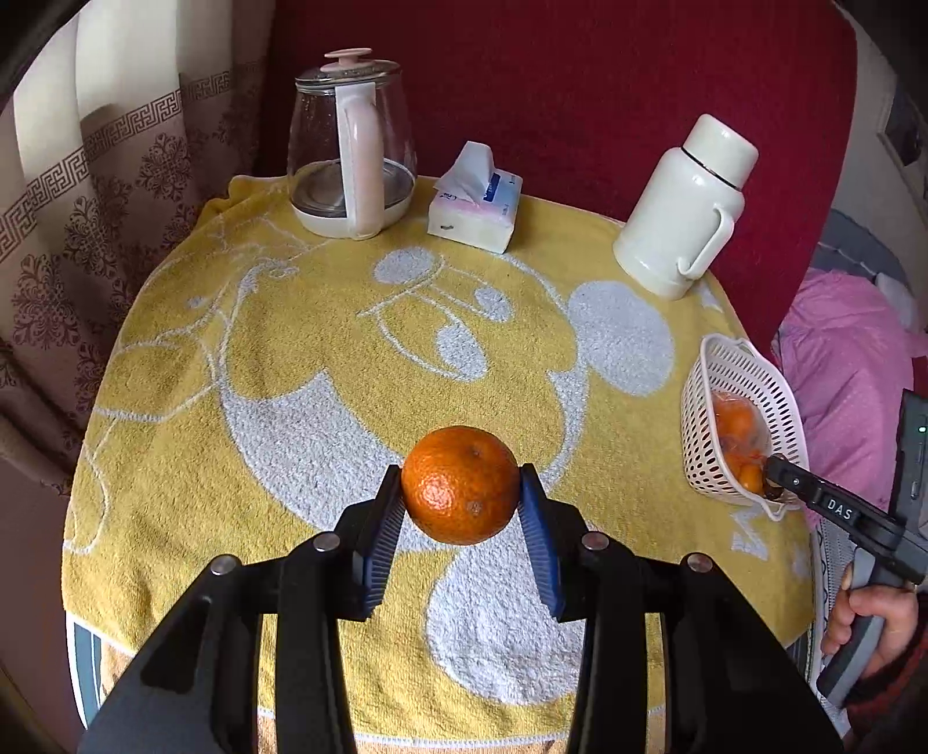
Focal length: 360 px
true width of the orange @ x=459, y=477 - 3.7 centimetres
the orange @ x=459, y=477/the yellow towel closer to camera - the orange
